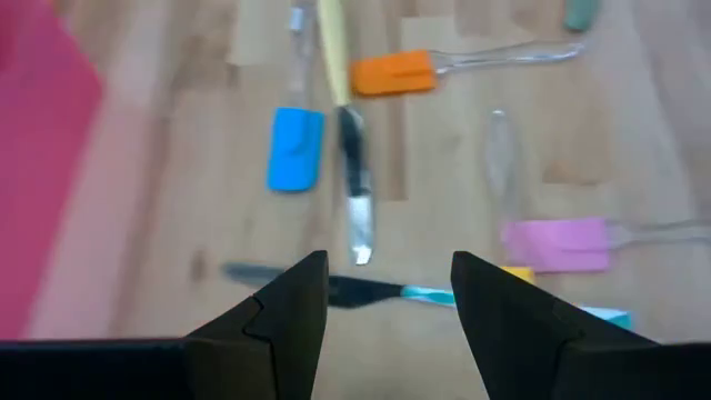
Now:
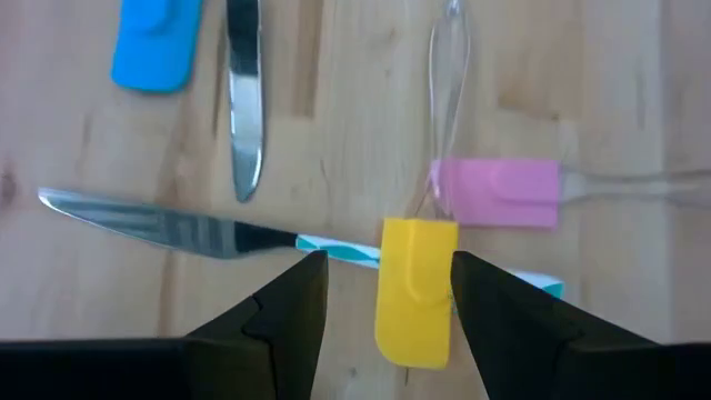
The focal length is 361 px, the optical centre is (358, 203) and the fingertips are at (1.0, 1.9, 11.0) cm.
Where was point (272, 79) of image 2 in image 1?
[373, 175]
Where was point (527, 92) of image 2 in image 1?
[567, 168]
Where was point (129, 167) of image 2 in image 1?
[278, 244]
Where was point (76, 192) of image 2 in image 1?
[243, 265]
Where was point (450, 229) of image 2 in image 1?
[523, 273]
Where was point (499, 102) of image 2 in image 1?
[545, 178]
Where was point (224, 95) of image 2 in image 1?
[340, 188]
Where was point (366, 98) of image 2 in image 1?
[443, 183]
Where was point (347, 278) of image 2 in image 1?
[445, 318]
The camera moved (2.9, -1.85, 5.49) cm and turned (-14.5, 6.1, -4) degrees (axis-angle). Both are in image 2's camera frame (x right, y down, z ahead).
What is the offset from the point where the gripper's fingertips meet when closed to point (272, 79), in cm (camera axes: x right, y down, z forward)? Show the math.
Match in image 1: (373, 175)
Lens distortion: small
With the camera's turn undone = (373, 175) rotated by (14.5, -6.1, 4) degrees = (339, 79)
Disparity in x = 339 - 272 = 67 px
Pixels from centre = 339 - 358 = -19 px
Depth = (focal length · move right - pixels from centre · move ahead) / disparity = (361 · 2.9 - (-19) · 5.49) / 67 = (1046.9 - (-104.31)) / 67 = 1151.21 / 67 = 17.2 cm
Right of the camera = (x - centre x) · depth / focal length = (272 - 358) · 17.2 / 361 = -4.1 cm
Down from the camera = (y - centre y) · depth / focal length = (79 - 203) · 17.2 / 361 = -5.9 cm
Offset = (right, down, depth) - fingertips = (-4.1, -5.9, 17.2) - (1.0, 1.9, 11.0) = (-5.1, -7.8, 6.2) cm
Between the fingers? no
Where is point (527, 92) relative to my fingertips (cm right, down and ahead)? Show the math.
Match in image 1: (567, 168)
Lens distortion: small
With the camera's turn undone = (567, 168) rotated by (14.5, -6.1, 4) degrees = (533, 90)
Disparity in x = 533 - 527 = 6 px, too small to triangulate
Depth ≈ 17.7 cm
Right of the camera = (x - centre x) · depth / focal length = (527 - 358) · 17.7 / 361 = 8.3 cm
Down from the camera = (y - centre y) · depth / focal length = (92 - 203) · 17.7 / 361 = -5.4 cm
Offset = (right, down, depth) - fingertips = (8.3, -5.4, 17.7) - (1.0, 1.9, 11.0) = (7.3, -7.3, 6.7) cm
Between the fingers? no
